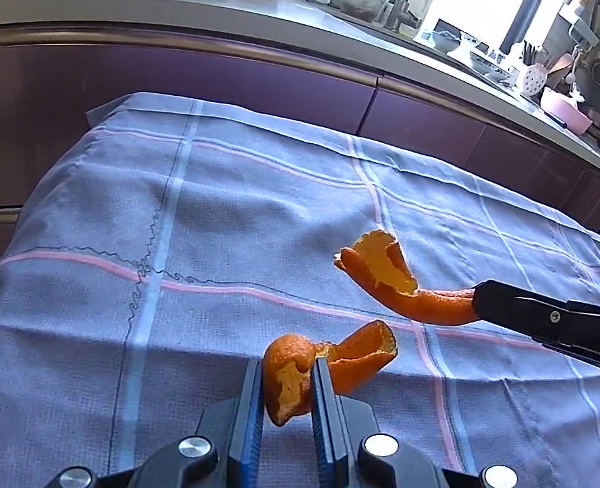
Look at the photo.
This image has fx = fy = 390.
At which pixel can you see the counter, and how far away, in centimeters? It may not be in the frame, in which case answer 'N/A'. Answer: (166, 2), 44.9 cm
